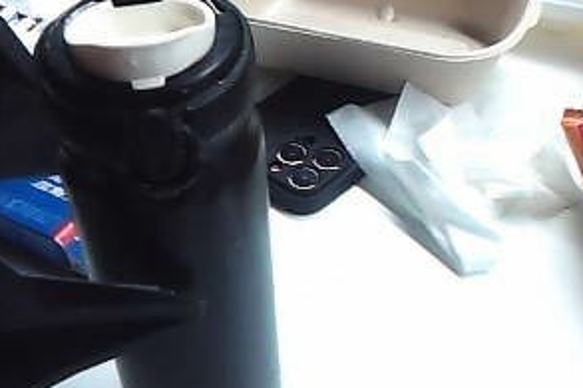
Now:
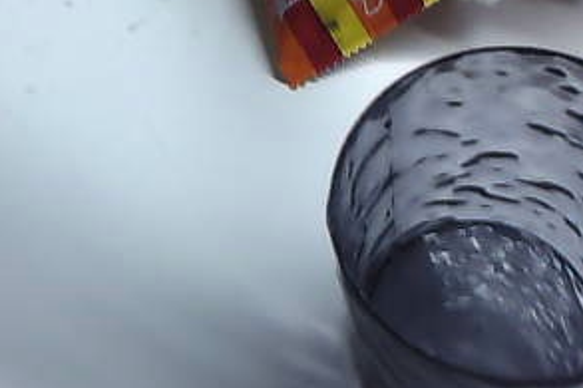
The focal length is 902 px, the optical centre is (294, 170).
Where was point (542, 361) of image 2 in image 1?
out of view
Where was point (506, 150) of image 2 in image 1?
out of view
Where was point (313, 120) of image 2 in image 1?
out of view
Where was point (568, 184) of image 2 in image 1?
out of view
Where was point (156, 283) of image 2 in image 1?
out of view
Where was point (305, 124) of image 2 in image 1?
out of view
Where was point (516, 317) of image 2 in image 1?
out of view
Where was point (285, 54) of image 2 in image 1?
out of view
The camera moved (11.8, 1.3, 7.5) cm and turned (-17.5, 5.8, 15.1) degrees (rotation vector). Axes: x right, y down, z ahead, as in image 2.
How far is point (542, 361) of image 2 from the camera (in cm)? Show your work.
Match in image 1: out of view, so can't triangulate
Depth by eye ≈ 26.0 cm
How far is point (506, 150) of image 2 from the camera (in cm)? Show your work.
Match in image 1: out of view, so can't triangulate
Depth by eye ≈ 23.8 cm
